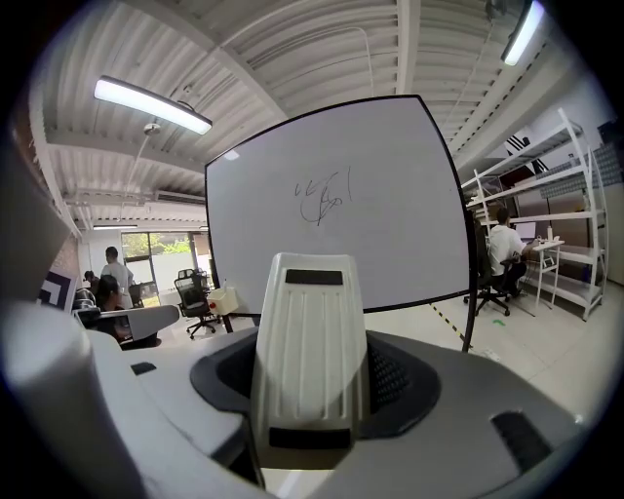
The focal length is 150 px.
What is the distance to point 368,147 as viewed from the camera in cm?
48.8

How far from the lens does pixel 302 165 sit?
561 millimetres

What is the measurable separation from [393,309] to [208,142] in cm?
302.5

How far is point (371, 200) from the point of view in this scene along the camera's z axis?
1.648 feet

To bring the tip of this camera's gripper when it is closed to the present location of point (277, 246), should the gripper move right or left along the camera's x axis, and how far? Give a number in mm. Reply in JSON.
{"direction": "left", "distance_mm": 147}

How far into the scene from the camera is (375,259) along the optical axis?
514 millimetres

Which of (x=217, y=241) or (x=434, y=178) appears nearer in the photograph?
(x=434, y=178)

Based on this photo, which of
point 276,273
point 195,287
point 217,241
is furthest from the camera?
point 195,287

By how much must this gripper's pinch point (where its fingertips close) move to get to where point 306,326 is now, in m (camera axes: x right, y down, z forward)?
(0.003, -0.010, -0.030)

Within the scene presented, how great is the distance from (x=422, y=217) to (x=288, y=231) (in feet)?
1.710

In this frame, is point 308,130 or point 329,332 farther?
point 308,130

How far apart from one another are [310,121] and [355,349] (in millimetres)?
791

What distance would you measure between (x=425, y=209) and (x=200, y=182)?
144.70 inches

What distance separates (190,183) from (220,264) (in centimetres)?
312.9

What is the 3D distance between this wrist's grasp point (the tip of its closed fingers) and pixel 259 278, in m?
0.595

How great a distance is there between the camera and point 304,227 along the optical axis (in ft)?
1.884

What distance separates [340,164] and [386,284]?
1.613ft

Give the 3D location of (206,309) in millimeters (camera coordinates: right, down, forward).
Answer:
(-2095, 1159, 2381)

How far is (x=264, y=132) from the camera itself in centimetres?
60.0

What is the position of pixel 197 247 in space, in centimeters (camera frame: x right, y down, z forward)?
(-311.9, -8.2, 334.8)

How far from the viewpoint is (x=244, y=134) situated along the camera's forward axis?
5.829 feet

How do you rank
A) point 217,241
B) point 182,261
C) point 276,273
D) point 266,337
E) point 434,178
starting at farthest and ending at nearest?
point 182,261
point 217,241
point 434,178
point 276,273
point 266,337

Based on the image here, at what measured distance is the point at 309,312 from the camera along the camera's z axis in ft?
0.270

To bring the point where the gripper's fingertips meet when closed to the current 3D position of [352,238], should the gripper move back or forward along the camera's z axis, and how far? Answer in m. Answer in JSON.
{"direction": "forward", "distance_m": 0.423}

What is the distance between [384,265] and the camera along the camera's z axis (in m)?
0.507

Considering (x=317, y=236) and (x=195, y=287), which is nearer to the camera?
(x=317, y=236)

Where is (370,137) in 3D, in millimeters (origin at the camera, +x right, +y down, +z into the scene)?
(228, -448, 481)
